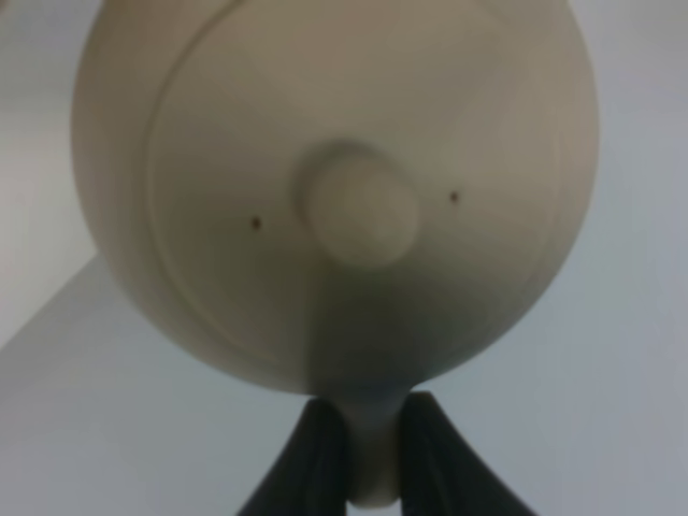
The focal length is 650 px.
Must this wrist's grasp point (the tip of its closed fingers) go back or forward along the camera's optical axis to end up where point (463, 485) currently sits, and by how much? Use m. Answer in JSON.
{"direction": "back", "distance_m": 0.035}

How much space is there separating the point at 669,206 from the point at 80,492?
1.227ft

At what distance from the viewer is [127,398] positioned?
1.255ft

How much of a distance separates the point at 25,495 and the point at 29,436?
0.122ft

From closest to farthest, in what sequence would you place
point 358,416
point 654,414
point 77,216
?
point 358,416, point 77,216, point 654,414

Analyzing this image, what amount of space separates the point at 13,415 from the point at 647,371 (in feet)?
1.26

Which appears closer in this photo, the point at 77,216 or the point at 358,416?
the point at 358,416

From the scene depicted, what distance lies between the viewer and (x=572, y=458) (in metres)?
0.43

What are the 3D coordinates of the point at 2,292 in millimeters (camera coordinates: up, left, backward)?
(-17, 169, -325)

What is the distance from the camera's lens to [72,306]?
37.3 centimetres

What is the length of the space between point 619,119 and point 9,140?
0.29m

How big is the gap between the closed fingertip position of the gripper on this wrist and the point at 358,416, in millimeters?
13

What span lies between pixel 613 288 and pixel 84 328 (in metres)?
0.31

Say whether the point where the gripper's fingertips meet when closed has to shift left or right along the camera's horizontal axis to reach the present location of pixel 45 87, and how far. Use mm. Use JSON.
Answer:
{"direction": "left", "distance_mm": 107}

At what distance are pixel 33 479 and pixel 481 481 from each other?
393mm

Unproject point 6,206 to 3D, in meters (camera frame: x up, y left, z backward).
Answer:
(0.021, 0.138, -0.269)

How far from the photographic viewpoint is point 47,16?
0.673 feet

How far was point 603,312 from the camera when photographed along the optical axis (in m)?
0.39

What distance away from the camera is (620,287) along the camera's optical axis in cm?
38.5

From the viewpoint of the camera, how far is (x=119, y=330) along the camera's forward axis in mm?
378

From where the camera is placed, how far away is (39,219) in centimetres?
29.3

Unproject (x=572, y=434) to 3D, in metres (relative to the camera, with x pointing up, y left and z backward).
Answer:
(-0.114, -0.146, -0.428)

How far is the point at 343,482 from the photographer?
0.10 metres

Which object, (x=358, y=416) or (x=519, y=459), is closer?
(x=358, y=416)

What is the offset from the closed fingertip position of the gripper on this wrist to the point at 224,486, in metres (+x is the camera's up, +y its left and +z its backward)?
(-0.099, 0.072, -0.253)

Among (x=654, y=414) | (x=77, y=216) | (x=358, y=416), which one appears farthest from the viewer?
(x=654, y=414)

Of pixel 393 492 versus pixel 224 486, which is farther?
pixel 224 486
